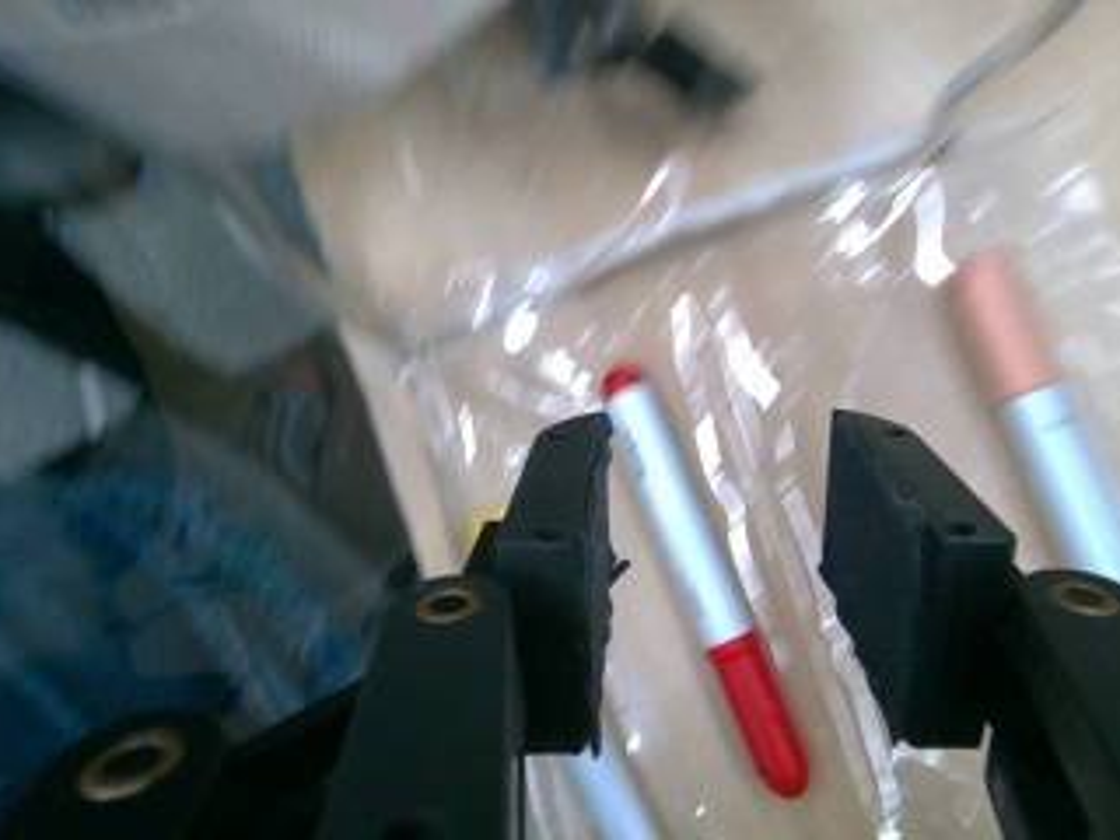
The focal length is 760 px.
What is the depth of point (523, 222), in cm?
26.6
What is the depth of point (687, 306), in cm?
25.5
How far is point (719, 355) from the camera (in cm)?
25.1
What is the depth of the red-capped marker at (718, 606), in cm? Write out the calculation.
Physical size ≈ 13.7 cm
Opposite edges: (618, 370), (797, 792)
Size in the image = √((797 - 618)² + (792 - 370)²) = 458 px
Depth = focal length · physical size / size in the image = 760 · 13.7 / 458 = 22.7 cm
